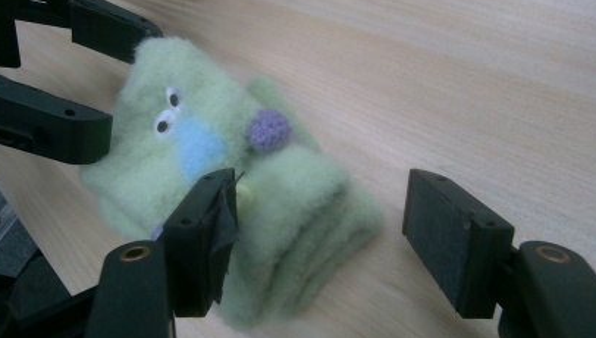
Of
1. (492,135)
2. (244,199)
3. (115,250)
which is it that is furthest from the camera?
(492,135)

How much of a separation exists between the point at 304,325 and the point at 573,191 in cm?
10.2

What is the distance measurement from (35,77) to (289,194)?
0.249 metres

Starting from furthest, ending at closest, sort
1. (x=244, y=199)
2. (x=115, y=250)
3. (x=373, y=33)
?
1. (x=373, y=33)
2. (x=244, y=199)
3. (x=115, y=250)

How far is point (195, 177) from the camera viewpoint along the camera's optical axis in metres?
0.103

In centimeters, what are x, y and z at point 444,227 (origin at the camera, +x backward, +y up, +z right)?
(-7.7, -1.4, 3.5)

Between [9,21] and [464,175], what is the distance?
0.201 meters

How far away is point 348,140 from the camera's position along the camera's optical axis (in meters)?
0.137

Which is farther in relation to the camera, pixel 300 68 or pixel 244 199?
pixel 300 68

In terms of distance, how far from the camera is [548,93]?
4.65 inches

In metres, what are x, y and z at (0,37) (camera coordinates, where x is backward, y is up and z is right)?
(-0.140, 0.059, -0.134)

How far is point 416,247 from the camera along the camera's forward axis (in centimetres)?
9.3

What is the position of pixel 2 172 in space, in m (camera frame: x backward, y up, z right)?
(-0.209, -0.002, -0.200)

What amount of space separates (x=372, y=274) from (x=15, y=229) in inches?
58.82

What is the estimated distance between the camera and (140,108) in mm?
124

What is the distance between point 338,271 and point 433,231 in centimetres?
4.9

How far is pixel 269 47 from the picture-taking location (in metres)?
0.170

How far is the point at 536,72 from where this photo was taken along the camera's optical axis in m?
0.122

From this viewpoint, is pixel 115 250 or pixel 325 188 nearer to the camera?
pixel 115 250

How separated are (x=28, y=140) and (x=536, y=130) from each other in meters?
0.175

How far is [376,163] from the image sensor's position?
130 mm

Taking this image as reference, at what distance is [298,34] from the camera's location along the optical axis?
16.6 centimetres
